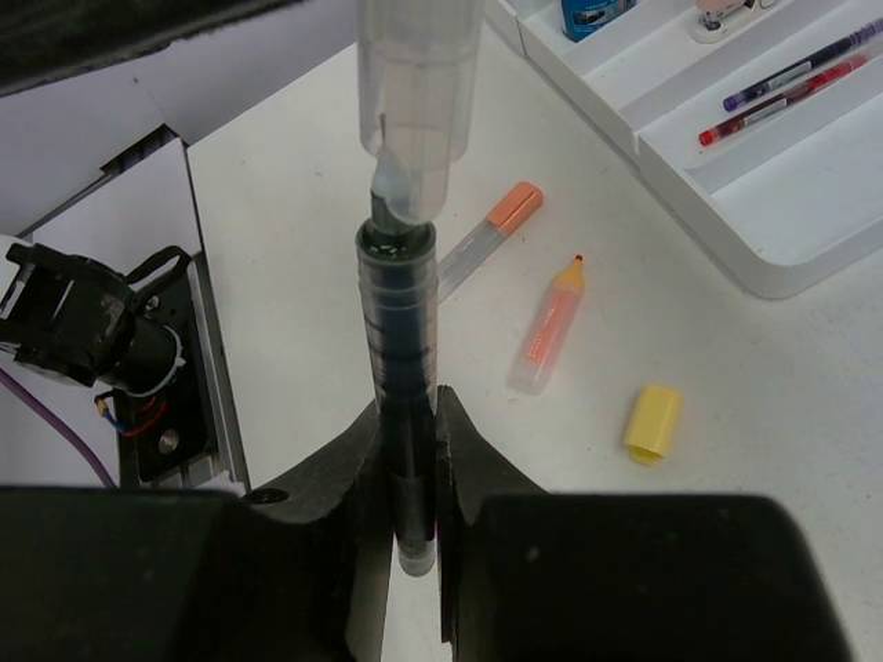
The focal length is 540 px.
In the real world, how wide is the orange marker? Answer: 24 millimeters
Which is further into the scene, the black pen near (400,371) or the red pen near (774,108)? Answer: the red pen
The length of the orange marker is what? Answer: 104 millimeters
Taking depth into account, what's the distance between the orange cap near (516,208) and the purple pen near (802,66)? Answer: 218 millimeters
